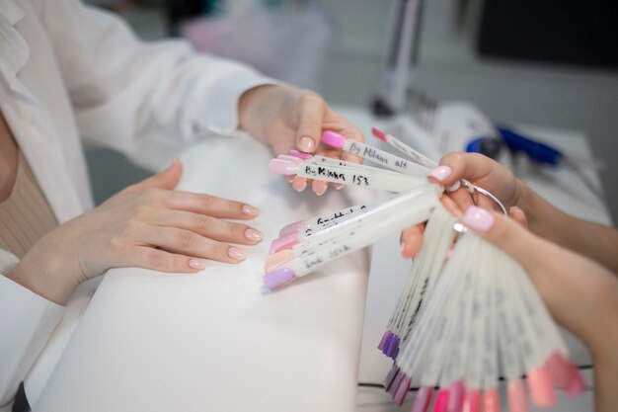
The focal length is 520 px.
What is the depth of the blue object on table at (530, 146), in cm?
78.1
